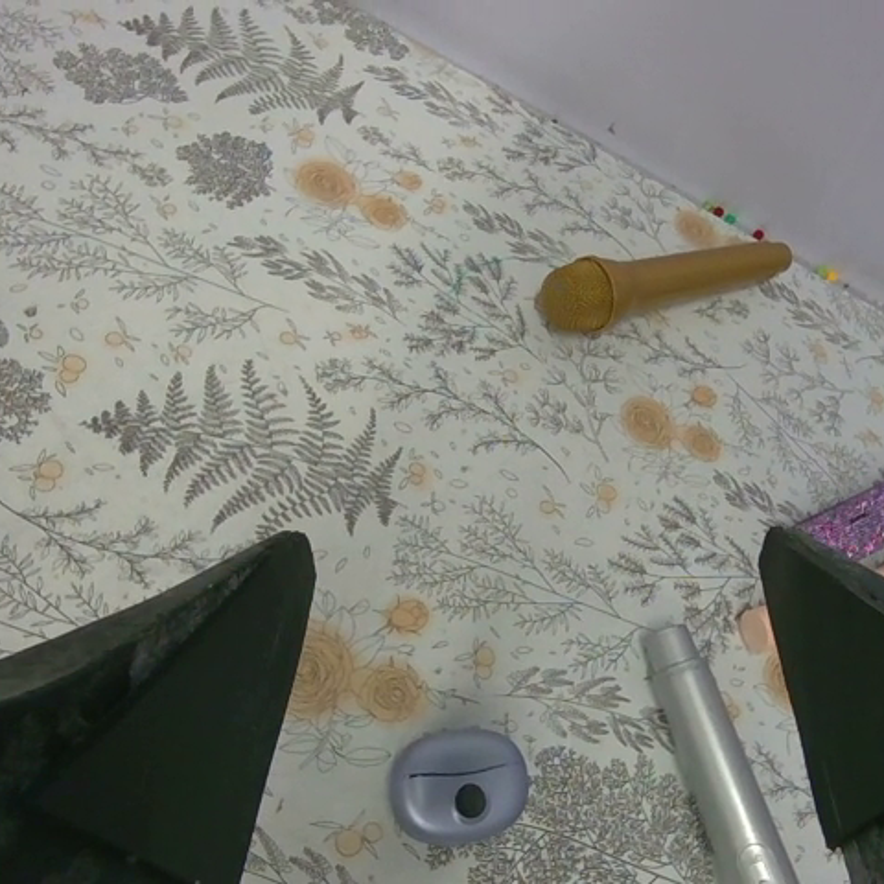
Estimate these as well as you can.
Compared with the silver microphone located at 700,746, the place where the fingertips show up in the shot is higher.
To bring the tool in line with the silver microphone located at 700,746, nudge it right.
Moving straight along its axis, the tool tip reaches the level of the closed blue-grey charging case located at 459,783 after 1.2 in.
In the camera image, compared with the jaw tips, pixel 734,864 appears lower.
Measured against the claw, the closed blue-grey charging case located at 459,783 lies left.
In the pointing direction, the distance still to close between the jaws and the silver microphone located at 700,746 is 2.4 in.
